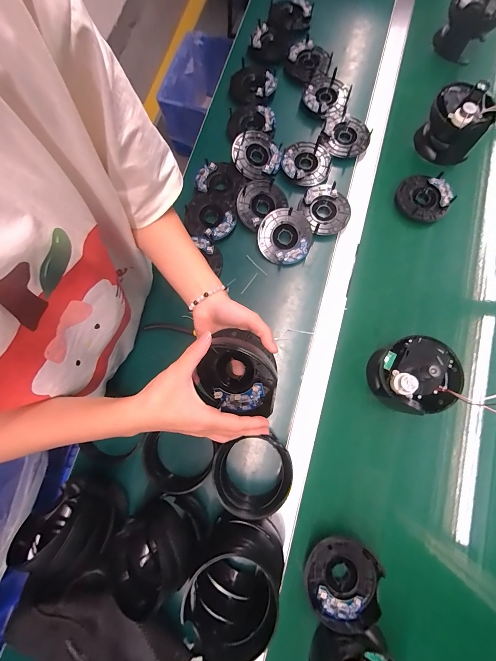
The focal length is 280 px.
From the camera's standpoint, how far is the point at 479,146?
22.61 inches

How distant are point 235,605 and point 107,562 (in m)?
0.200

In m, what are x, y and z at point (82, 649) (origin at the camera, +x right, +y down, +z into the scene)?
(-0.225, 0.434, 0.384)

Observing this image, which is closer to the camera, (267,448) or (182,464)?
(267,448)

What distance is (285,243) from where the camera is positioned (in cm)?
54.9

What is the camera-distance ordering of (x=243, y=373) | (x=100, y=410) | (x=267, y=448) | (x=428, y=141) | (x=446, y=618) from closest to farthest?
1. (x=100, y=410)
2. (x=243, y=373)
3. (x=267, y=448)
4. (x=428, y=141)
5. (x=446, y=618)

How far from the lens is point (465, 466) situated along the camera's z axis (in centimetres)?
49.4

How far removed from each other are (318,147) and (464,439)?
631mm

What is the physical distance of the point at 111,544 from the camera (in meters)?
0.435

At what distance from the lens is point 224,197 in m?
0.573

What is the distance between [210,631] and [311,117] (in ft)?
2.986

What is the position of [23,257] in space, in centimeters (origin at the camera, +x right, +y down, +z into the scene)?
(-15.6, -5.1, 19.6)

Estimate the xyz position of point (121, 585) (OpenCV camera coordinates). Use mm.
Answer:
(-179, 363, 402)

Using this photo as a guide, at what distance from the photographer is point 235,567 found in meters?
0.441

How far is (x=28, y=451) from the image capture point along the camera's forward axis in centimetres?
28.3

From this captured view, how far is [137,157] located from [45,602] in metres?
0.569

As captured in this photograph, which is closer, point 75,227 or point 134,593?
point 75,227

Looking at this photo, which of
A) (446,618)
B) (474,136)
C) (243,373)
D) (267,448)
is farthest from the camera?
(446,618)

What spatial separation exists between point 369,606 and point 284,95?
99.8cm

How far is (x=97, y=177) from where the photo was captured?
0.243 m

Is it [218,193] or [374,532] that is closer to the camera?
[374,532]

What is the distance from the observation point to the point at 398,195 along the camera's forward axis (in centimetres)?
56.5

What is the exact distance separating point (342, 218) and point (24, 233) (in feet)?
1.713
